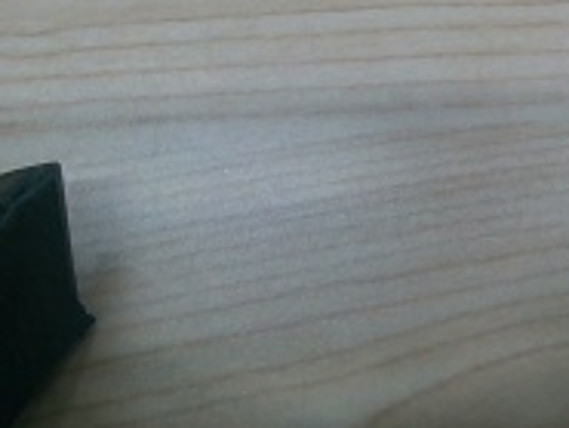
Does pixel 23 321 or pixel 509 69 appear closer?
pixel 23 321

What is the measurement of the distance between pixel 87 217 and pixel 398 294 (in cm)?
4.9

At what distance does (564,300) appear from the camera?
0.318 feet

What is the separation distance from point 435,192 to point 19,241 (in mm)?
61

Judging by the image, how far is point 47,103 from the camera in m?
0.12

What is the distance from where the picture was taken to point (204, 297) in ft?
0.33

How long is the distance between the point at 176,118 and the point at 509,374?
0.07 metres

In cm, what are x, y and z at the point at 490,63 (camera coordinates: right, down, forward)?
(3.6, -2.6, 11.2)

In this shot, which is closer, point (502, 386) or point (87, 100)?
point (502, 386)

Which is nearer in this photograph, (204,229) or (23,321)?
(23,321)

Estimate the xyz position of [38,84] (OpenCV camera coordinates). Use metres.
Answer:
(-0.042, -0.022, 0.116)

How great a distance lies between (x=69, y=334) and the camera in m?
0.09

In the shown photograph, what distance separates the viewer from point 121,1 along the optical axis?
0.399 ft

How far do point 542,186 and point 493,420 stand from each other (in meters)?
0.04

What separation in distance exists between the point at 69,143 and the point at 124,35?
0.073 feet

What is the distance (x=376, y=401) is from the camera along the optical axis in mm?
94

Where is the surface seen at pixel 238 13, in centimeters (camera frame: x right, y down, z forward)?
(-0.8, -3.6, 11.9)

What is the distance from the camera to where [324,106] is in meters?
0.11

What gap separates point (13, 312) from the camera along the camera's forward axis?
0.07m

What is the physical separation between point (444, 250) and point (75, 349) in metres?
0.06

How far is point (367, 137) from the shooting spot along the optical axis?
10.9 centimetres
